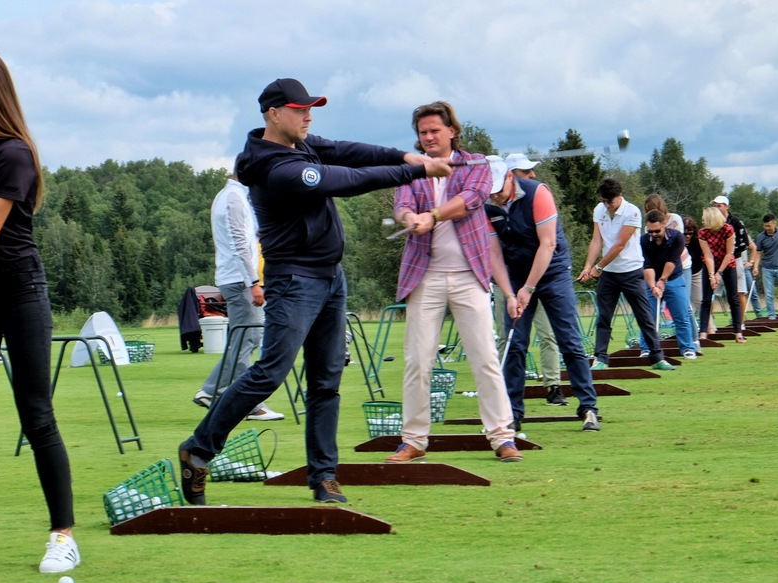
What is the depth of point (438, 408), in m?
11.062
